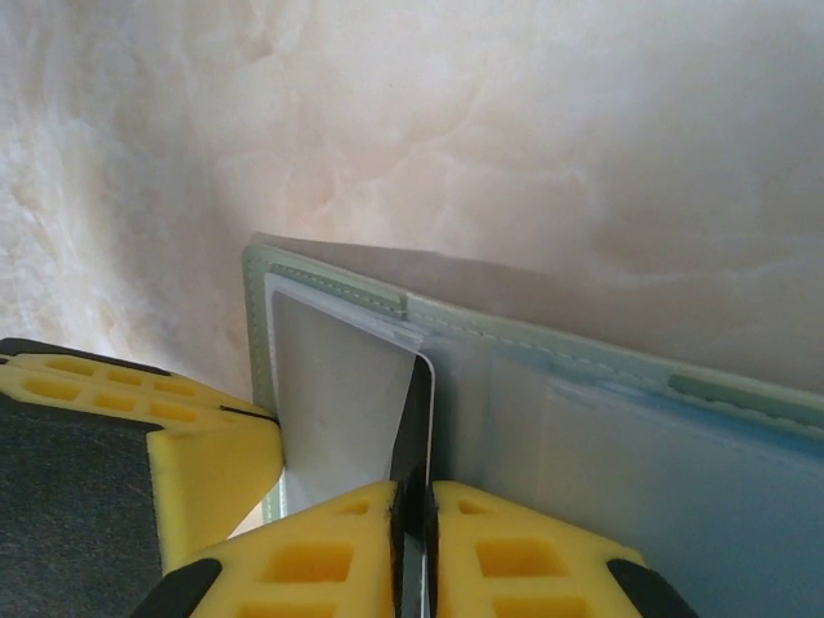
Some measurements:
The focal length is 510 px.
How far above or below the gripper's pointing line does the dark credit card seen at (422, 412) sit in the in-hand camera? Answer in cm. Answer in JSON. Positive means down. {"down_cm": -1.6}
How far to go forward till I'm level with the dark credit card seen at (422, 412)? Answer in cm. Answer in JSON. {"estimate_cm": 0.7}
